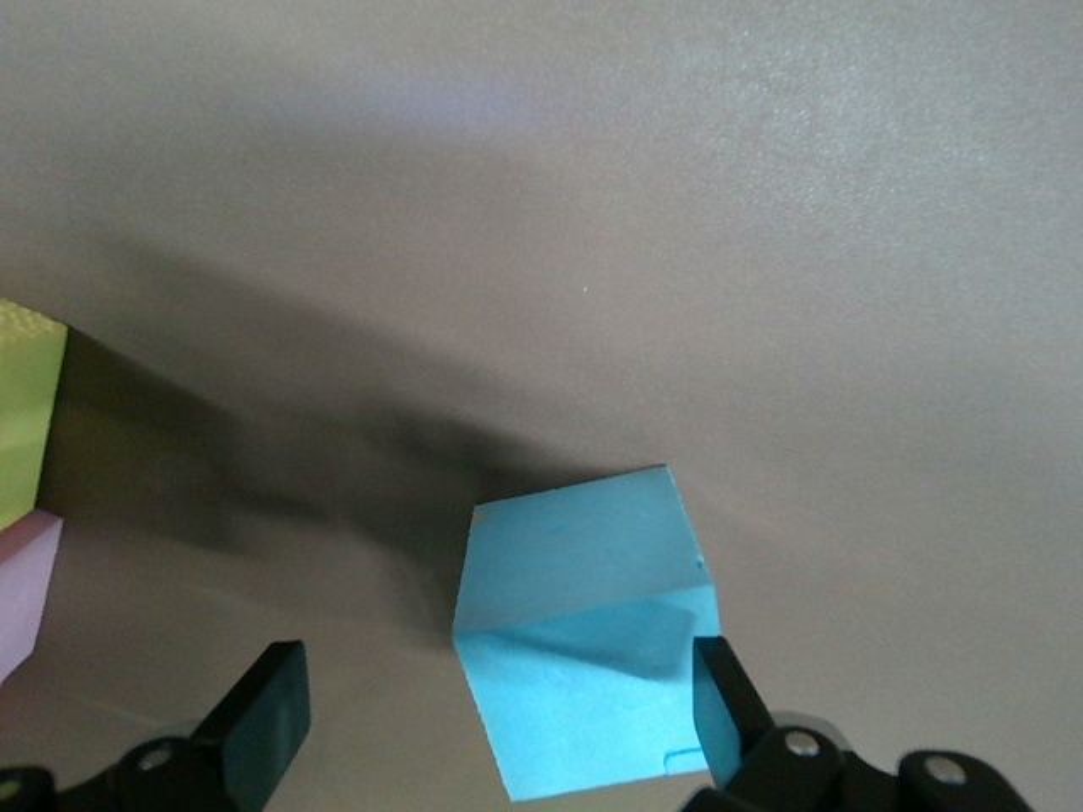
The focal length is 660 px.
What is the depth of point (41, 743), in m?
0.236
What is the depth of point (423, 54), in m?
0.151
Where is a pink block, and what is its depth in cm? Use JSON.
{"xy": [27, 542], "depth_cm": 18.6}
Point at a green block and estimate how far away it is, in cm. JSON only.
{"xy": [31, 339], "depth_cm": 16.6}
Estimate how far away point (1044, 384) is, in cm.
18.5
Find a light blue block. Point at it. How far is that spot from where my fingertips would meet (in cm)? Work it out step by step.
Where the fingertips would meet: at (502, 647), depth ≈ 16.4 cm
Light blue block: at (584, 591), depth ≈ 14.9 cm
Ahead = object depth − fingertip depth = 14.9 − 16.4 = -1.5 cm
Right of the fingertips ≈ 2.0 cm
Down from the fingertips ≈ -1.8 cm
Straight-line distance = √(ahead² + right² + down²) = √((-1.5)² + 2.0² + (-1.8)²) = 3.1 cm
